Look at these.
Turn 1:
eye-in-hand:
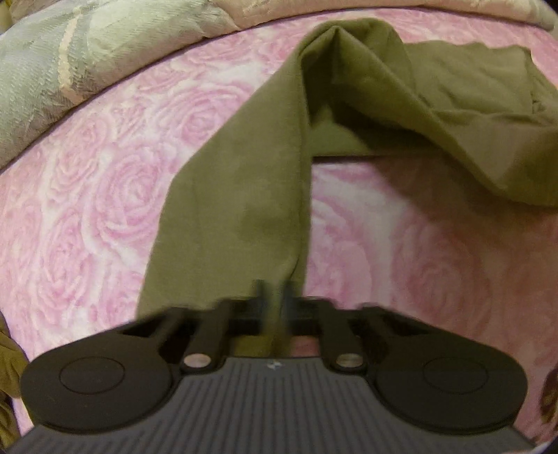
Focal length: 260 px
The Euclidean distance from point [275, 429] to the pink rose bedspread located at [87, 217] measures 0.307 metres.
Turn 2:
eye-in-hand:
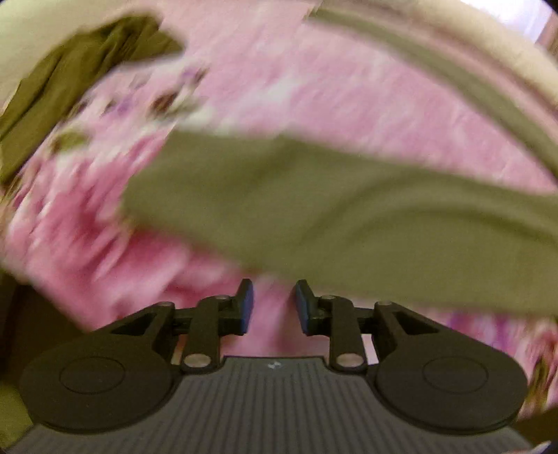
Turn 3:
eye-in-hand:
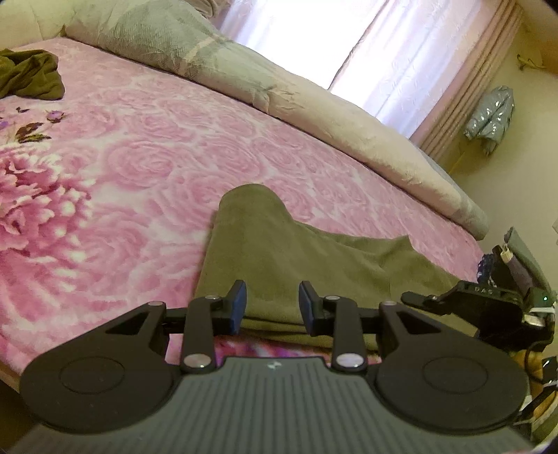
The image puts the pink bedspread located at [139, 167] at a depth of 0.278 metres.
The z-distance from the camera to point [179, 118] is 0.421 metres.
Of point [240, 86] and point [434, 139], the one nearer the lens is point [240, 86].
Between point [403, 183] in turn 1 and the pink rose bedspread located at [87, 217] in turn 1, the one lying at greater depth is the pink rose bedspread located at [87, 217] in turn 1.
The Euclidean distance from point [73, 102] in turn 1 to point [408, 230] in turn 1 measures 0.526 metres.
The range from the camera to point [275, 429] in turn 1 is 0.041 metres.
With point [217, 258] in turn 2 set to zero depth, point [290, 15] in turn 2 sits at 0.182 metres.
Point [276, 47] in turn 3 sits 1.464 metres from the camera.
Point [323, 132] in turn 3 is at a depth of 0.704 metres.
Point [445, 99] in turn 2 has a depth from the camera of 0.279 metres.
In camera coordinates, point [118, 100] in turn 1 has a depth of 0.318 metres.
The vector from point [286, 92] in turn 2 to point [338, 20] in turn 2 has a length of 0.280 metres.
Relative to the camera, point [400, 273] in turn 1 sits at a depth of 0.192 metres.
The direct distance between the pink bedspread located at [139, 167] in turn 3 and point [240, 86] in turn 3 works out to 0.474 metres.
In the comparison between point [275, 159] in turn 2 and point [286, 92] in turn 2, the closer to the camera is point [275, 159] in turn 2.
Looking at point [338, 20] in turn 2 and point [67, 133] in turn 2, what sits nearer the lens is point [67, 133] in turn 2.
